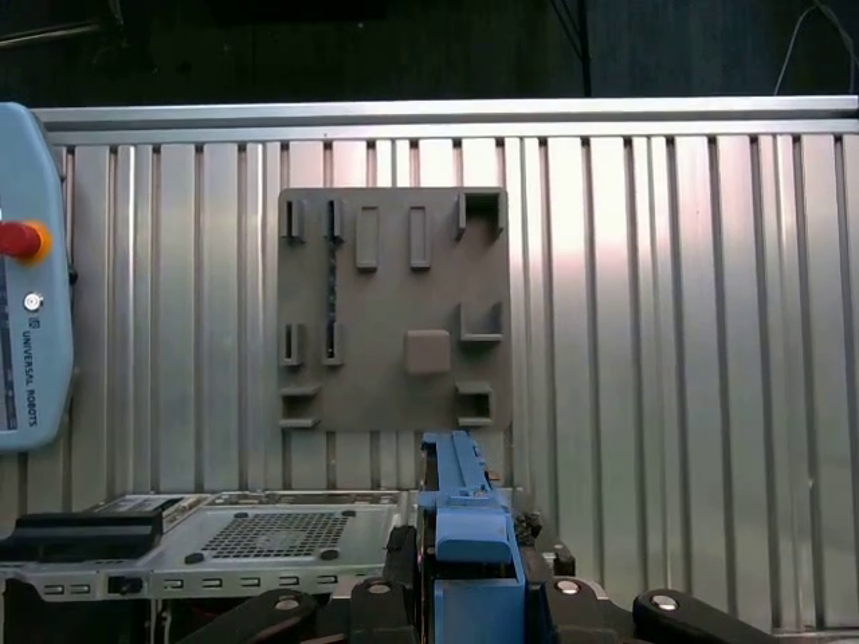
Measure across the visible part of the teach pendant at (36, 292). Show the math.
Actual size ≈ 27.6 cm
Edge pixels: (36, 121), (36, 447)
Size in pixels = 447 - 121 = 326 px
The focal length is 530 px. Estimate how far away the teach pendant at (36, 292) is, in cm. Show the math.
Distance from the camera = focal length * actual size / size in pixels = 530 * 27.6 / 326 = 44.9 cm
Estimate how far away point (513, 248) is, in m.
0.48
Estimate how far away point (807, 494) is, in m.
0.48
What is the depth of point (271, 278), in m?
0.48
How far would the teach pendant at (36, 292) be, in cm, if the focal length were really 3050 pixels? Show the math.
Distance from the camera = focal length * actual size / size in pixels = 3050 * 27.6 / 326 = 258.2 cm
